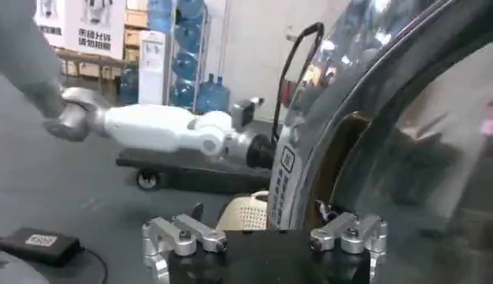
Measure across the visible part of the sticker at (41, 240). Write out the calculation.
Real size ~ 7.6 cm
Opposite edges: (28, 238), (54, 242)
Size in pixels = sqrt((54 - 28)**2 + (242 - 238)**2) = 26 px
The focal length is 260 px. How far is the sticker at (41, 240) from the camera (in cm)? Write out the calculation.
Distance from the camera = focal length * real size / size in pixels = 260 * 7.6 / 26 = 76.0 cm
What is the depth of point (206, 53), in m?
3.182
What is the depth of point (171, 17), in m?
2.853
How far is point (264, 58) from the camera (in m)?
3.147
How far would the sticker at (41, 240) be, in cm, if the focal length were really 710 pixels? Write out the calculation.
Distance from the camera = focal length * real size / size in pixels = 710 * 7.6 / 26 = 207.5 cm
